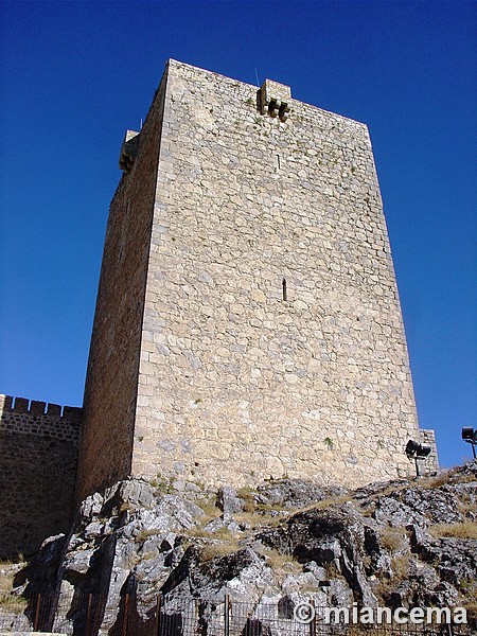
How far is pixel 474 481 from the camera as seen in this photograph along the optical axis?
33.7 feet

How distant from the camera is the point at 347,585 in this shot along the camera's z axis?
7.78 metres

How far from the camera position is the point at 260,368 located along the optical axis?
12805 millimetres

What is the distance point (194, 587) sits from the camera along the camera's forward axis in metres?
7.79

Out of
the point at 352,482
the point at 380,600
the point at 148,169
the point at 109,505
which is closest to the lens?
the point at 380,600

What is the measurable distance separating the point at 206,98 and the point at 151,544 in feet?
33.6

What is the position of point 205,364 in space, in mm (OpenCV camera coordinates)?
(-625, 863, 12305)

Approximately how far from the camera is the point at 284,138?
15805 mm

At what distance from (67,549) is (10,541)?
215 inches

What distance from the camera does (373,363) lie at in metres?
14.1

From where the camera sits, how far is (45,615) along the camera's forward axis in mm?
9344

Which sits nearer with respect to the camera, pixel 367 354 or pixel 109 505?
pixel 109 505

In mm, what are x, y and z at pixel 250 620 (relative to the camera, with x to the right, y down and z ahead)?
(131, 3259, 7078)

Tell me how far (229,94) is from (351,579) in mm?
11555

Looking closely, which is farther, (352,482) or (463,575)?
(352,482)

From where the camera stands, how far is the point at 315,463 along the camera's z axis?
1248 centimetres

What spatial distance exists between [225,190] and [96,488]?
22.1 ft

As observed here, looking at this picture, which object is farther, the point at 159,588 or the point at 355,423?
the point at 355,423

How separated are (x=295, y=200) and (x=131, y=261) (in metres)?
3.96

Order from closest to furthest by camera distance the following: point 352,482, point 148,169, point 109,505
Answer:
point 109,505, point 352,482, point 148,169

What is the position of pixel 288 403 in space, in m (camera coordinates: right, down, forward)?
(0.98, 1.66, 12.77)

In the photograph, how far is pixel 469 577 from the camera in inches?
298

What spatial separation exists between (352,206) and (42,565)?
33.8 ft
